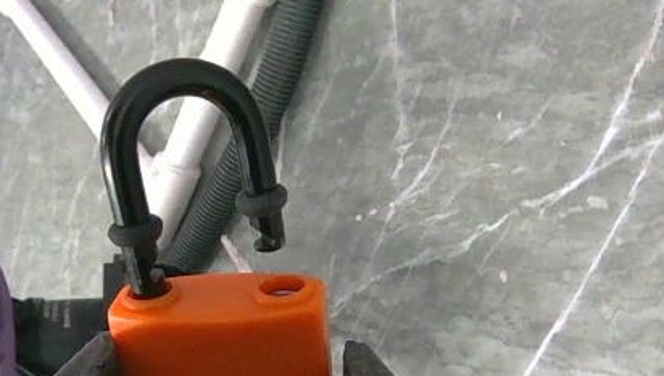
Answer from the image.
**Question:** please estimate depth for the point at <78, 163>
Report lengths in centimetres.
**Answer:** about 62.6 cm

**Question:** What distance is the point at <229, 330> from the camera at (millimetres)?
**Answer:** about 123 mm

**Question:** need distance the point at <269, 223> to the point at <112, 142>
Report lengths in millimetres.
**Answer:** about 34 mm

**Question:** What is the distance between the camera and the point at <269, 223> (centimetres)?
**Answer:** about 13.8 cm

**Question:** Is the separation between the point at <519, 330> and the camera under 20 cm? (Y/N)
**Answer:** N

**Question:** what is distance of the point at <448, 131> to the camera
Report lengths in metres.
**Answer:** about 0.363 m

